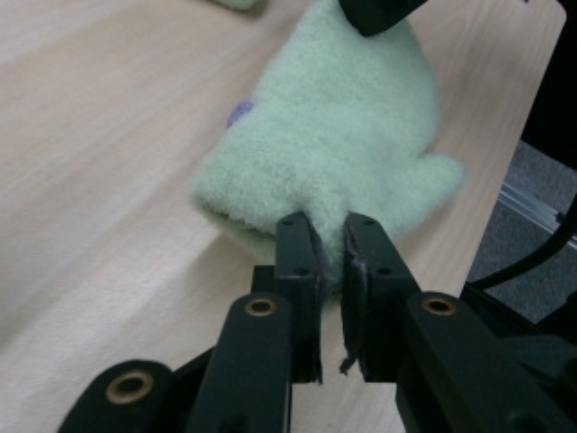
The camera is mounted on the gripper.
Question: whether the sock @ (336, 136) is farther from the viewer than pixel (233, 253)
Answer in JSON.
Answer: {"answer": false}

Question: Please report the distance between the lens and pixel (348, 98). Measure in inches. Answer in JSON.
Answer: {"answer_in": 5.0}

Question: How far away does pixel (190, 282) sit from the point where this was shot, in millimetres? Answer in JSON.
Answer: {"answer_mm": 122}

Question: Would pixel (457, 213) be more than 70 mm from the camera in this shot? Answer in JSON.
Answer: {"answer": true}

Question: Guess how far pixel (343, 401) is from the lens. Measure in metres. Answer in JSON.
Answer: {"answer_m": 0.115}

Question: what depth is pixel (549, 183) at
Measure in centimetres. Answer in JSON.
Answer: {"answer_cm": 114.2}

